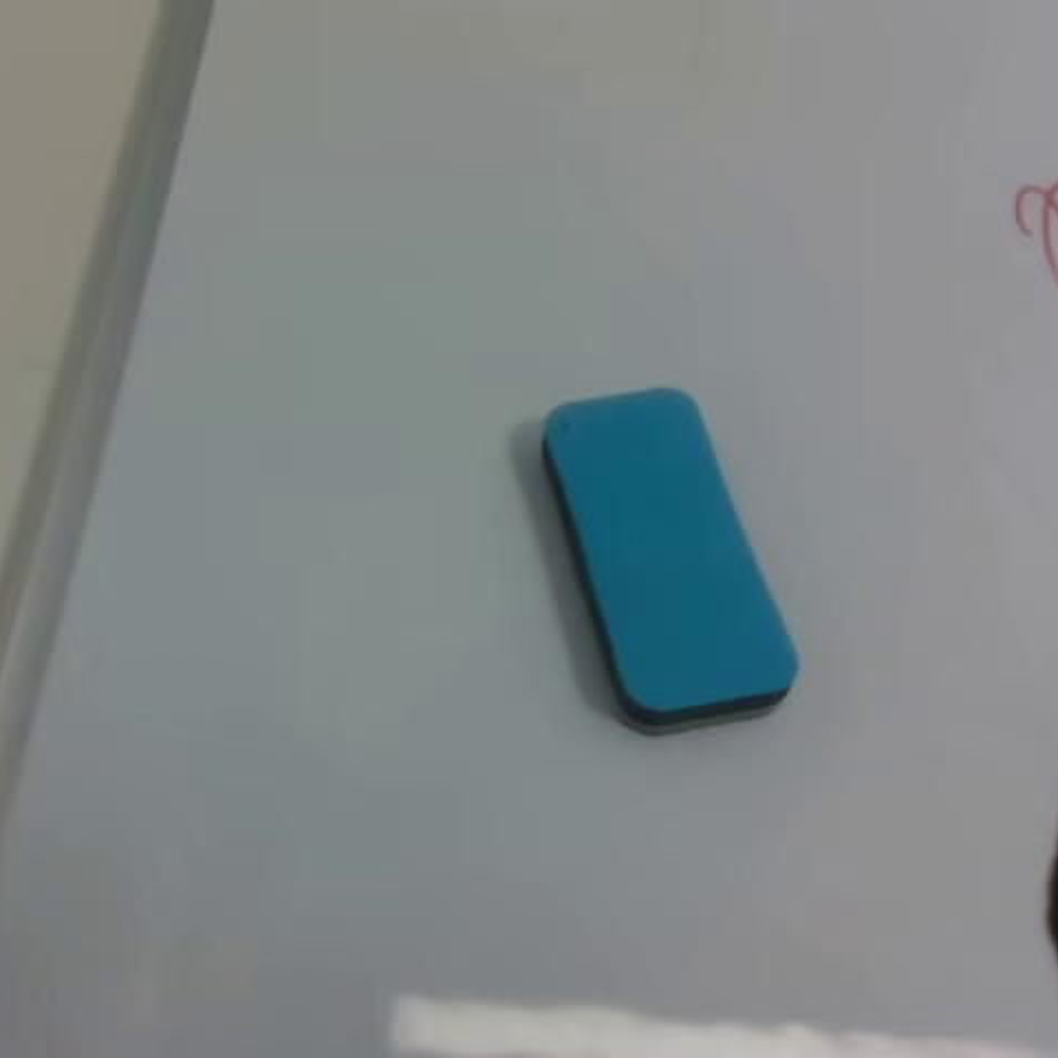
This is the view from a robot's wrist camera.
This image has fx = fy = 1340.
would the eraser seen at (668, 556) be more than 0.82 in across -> yep
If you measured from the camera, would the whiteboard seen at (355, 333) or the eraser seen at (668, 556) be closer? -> The eraser.
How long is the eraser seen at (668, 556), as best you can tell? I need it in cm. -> About 10.8 cm.
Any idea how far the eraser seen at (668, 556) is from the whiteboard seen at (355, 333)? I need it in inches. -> About 5.4 in.
